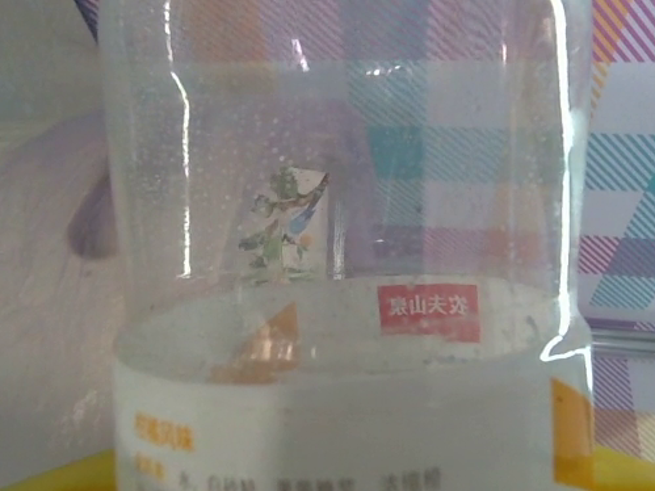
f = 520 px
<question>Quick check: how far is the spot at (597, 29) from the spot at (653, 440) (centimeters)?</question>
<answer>Roughly 63.0 centimetres</answer>
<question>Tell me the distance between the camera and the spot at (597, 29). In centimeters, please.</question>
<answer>Roughly 46.8 centimetres</answer>
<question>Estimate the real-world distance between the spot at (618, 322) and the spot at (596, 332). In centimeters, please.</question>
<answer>Roughly 4.1 centimetres</answer>
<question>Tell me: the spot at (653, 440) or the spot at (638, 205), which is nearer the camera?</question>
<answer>The spot at (638, 205)</answer>
